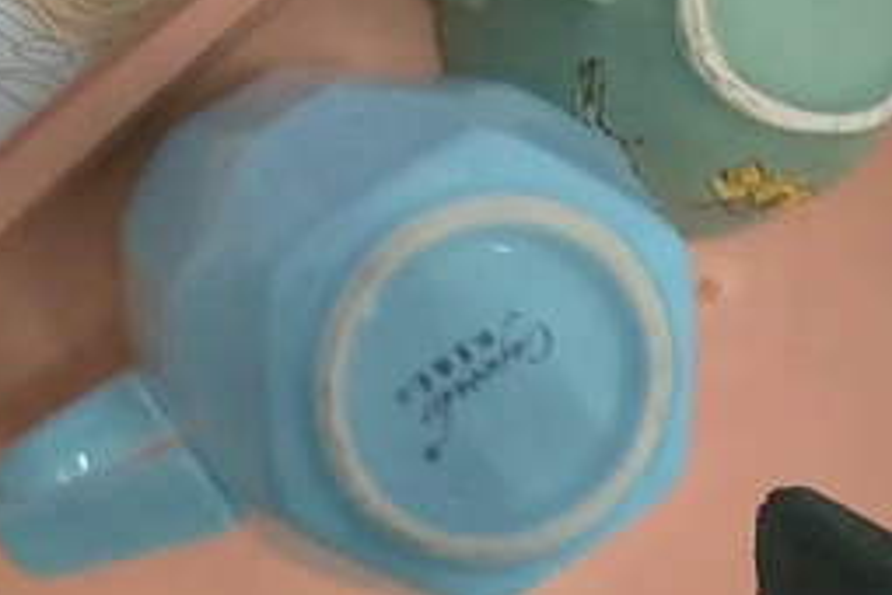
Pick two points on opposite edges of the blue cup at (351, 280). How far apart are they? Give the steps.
True size ~ 6.4 cm
Edge pixels: (331, 555), (366, 84)
Size in the image = sqrt((366 - 331)**2 + (555 - 84)**2) = 472 px
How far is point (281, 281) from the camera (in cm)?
17.0
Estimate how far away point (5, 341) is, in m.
0.269
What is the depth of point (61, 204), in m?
0.267
